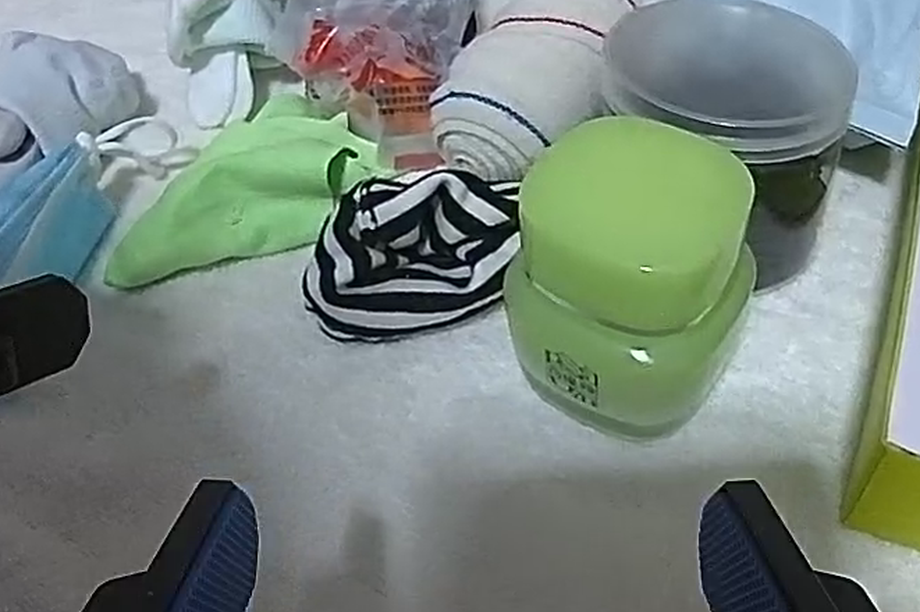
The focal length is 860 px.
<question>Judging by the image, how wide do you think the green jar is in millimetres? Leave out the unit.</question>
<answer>52</answer>
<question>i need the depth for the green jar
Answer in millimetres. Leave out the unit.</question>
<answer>166</answer>
